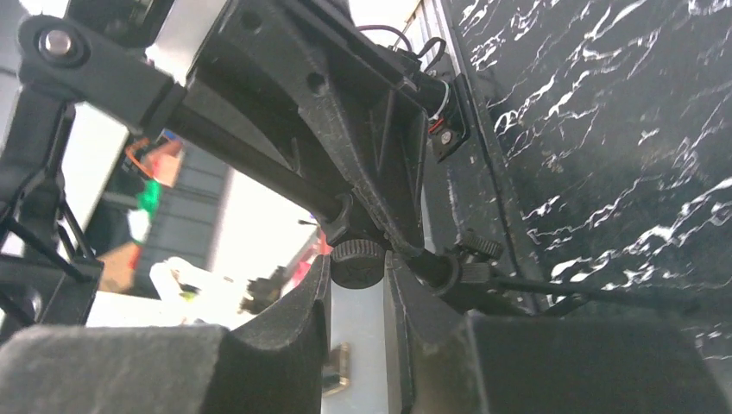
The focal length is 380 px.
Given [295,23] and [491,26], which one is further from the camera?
[491,26]

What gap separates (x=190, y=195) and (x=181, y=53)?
248.5 cm

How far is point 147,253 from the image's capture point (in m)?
2.214

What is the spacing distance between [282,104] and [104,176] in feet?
8.613

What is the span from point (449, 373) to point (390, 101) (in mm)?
156

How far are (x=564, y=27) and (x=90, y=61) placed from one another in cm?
45.0

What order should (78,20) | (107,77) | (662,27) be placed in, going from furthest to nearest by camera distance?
(662,27)
(78,20)
(107,77)

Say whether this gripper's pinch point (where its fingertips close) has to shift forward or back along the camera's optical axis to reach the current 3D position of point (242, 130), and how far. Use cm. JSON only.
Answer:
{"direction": "forward", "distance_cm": 2.0}

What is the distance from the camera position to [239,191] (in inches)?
97.20

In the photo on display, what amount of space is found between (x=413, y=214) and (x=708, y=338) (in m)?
0.224

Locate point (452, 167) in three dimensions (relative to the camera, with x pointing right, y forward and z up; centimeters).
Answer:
(12.1, 52.8, 6.1)

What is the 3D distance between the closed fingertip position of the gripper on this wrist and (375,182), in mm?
31

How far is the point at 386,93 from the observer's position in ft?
0.586

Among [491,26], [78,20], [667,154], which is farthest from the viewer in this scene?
[491,26]

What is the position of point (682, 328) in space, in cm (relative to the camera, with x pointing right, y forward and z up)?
(21.2, 24.8, -7.9)

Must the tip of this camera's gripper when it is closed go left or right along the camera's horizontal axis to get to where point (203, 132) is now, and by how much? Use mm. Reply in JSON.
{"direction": "left", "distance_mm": 52}

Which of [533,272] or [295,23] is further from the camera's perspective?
[533,272]

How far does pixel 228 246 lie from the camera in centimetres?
231.7

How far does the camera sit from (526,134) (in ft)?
1.370

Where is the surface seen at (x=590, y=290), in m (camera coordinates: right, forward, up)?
(0.184, 0.306, -0.065)

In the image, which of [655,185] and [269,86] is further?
[655,185]

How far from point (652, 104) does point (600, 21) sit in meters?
0.121

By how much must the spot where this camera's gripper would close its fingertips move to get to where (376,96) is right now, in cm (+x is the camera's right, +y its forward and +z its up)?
(0.7, 2.9, 7.4)

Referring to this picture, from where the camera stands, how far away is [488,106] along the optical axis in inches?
19.31

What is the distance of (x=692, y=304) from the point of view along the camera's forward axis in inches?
9.68

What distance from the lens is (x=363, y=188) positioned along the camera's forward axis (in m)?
0.151

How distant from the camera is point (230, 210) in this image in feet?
7.870
